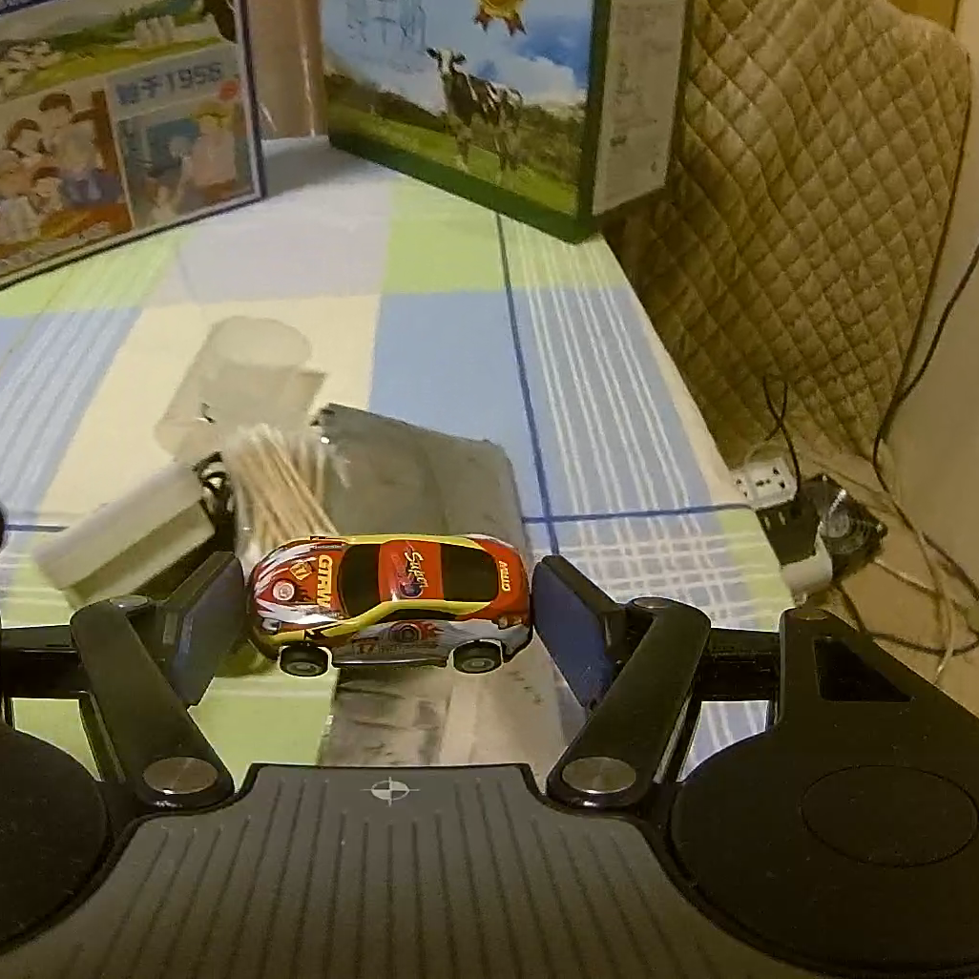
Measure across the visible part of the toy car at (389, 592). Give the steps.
True size: about 2.5 cm
Edge pixels: (389, 536), (391, 662)
Size in the image = sqrt((391 - 389)^2 + (662 - 536)^2) = 126 px
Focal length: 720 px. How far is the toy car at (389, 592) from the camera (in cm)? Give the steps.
Depth = focal length * true size / size in the image = 720 * 2.5 / 126 = 14.3 cm
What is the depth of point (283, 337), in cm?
35.3
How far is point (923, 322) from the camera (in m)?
0.661
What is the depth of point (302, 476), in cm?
26.8
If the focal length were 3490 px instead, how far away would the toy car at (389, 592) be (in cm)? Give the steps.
Depth = focal length * true size / size in the image = 3490 * 2.5 / 126 = 69.2 cm
